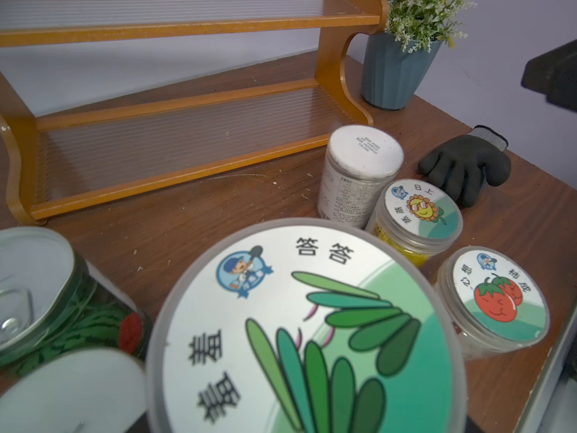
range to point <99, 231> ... 30 centimetres.
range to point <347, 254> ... 9 centimetres.
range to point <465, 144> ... 41 centimetres.
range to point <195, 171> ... 34 centimetres.
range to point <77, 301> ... 14 centimetres.
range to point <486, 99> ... 51 centimetres.
